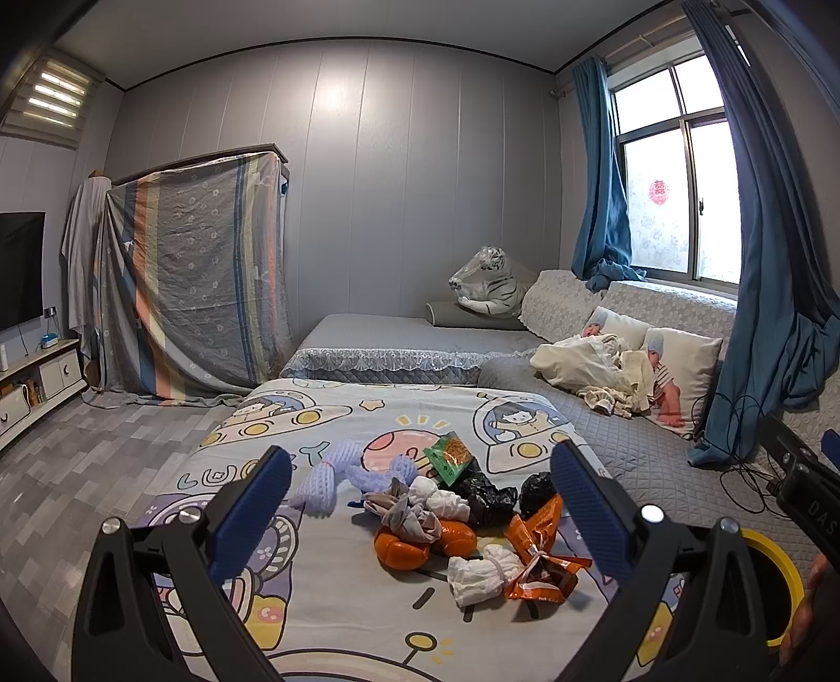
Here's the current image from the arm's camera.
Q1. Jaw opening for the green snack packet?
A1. 0.06 meters.

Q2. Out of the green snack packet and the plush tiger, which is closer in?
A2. The green snack packet.

